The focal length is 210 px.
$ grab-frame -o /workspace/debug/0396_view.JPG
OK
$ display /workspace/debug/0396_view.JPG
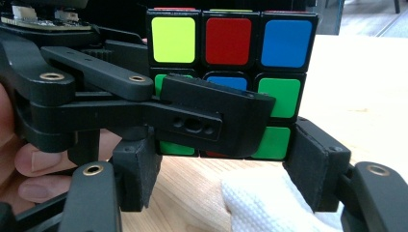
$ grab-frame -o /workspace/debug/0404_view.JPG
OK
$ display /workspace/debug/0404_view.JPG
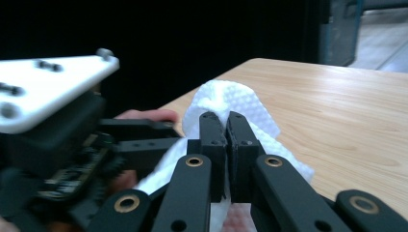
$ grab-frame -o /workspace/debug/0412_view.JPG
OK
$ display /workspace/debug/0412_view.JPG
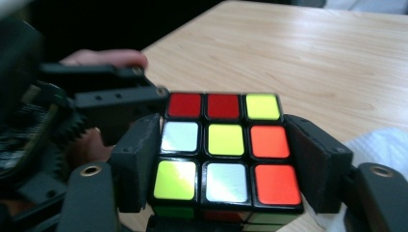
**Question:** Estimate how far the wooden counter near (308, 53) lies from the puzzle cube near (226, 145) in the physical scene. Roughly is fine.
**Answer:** 32cm

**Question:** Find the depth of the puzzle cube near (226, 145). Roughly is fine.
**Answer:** 8cm

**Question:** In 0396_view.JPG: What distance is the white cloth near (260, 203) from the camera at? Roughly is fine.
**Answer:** 17cm

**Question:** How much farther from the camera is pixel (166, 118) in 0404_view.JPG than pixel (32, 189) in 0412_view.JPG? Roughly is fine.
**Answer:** 9cm

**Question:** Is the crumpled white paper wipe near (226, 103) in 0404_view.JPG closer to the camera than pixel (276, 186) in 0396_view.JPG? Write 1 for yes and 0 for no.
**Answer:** 1

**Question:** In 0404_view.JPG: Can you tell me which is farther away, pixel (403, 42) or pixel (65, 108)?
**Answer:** Pixel (403, 42)

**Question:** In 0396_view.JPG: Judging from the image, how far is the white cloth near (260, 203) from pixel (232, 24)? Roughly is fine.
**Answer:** 15cm

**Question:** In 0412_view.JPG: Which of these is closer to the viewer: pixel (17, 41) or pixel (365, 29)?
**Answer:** Pixel (17, 41)

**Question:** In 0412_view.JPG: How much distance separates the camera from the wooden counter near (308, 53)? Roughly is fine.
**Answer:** 34cm

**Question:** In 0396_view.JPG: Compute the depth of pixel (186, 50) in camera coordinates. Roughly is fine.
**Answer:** 7cm

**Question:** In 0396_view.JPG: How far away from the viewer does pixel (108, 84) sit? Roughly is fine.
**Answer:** 7cm

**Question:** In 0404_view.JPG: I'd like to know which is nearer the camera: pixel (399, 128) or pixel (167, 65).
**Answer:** Pixel (399, 128)

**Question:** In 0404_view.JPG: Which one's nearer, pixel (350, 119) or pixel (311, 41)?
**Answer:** Pixel (350, 119)

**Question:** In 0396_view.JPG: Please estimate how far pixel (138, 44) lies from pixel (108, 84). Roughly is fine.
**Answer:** 8cm

